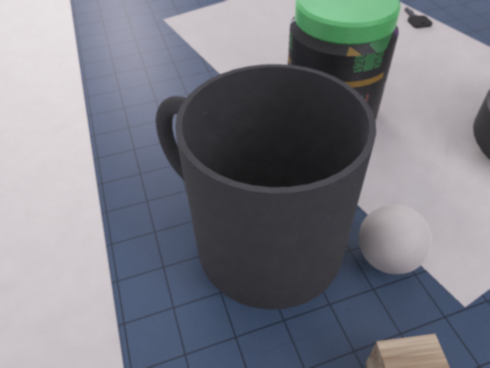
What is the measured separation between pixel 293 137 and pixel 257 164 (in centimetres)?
3.3

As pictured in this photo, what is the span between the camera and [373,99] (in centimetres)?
30.9

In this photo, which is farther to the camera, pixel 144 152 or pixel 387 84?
pixel 387 84

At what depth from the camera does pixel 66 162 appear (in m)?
1.309

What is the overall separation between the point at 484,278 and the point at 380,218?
0.250 ft

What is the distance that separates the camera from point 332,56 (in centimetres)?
27.7

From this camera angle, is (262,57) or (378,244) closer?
(378,244)

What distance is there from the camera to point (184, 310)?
240 mm

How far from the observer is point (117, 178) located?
31.1 cm

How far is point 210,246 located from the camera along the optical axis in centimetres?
21.7

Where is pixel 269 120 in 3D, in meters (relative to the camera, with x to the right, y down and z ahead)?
(0.014, -0.038, 0.252)

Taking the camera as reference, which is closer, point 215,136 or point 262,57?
point 215,136

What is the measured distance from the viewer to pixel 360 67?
0.281m

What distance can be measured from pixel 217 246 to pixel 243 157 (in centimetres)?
7.7

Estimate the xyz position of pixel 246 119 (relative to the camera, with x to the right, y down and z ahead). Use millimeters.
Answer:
(1, -38, 248)

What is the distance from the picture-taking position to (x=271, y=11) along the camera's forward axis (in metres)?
0.482

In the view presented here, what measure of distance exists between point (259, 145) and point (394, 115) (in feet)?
0.483
